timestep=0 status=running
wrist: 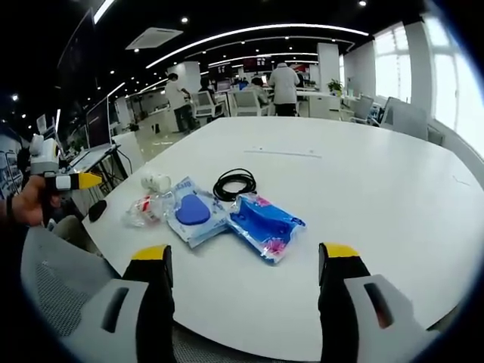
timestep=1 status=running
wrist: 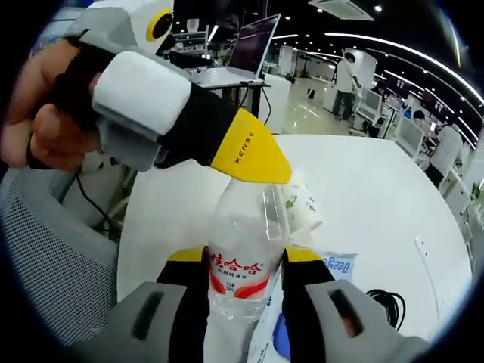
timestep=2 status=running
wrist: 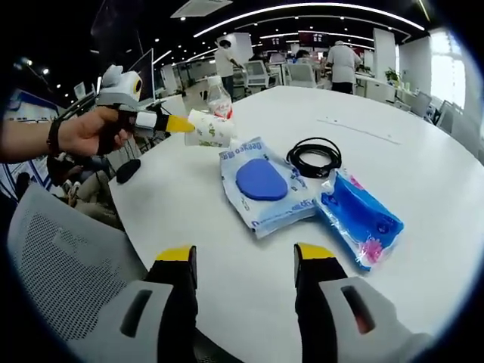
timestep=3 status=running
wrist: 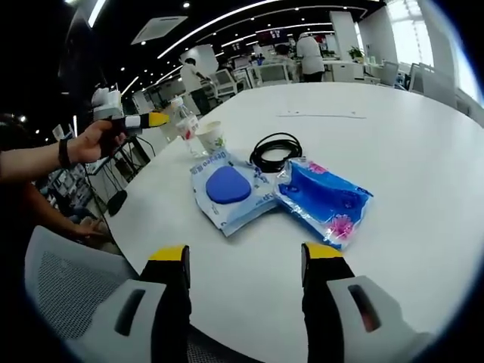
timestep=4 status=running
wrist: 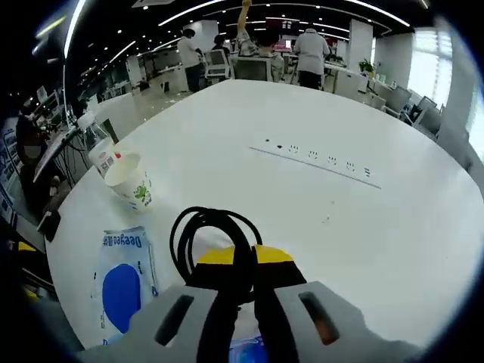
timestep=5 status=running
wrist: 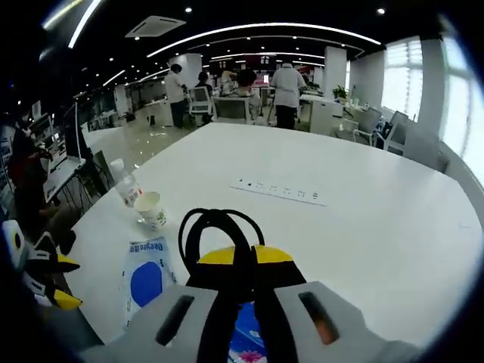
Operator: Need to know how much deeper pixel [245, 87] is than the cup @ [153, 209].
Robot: 119 cm
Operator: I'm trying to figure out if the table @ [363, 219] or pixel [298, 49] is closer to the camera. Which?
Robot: The table @ [363, 219]
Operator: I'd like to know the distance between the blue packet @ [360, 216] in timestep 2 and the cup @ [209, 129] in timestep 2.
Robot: 26 cm
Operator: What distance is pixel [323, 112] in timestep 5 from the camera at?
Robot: 246 cm
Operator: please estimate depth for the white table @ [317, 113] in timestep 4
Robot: 44 cm
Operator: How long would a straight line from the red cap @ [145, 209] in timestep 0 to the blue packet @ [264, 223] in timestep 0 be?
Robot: 26 cm
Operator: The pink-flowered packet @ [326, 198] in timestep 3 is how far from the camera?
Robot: 19 cm
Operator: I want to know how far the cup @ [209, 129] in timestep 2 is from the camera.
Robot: 25 cm
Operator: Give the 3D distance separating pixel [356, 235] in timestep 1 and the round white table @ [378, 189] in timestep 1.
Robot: 19 cm
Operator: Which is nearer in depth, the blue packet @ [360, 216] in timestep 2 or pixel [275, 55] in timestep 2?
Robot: The blue packet @ [360, 216] in timestep 2
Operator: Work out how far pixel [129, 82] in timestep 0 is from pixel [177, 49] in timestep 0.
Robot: 230 cm
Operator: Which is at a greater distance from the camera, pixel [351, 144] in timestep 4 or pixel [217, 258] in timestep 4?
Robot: Pixel [351, 144] in timestep 4
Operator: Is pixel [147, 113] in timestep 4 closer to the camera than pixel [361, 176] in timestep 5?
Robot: No
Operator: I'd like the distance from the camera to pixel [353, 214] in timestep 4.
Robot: 20 cm
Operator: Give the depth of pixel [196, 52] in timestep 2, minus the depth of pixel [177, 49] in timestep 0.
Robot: 79 cm
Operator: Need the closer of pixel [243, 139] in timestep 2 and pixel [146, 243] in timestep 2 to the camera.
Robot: Pixel [146, 243] in timestep 2
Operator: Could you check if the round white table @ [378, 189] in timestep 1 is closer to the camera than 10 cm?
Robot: No
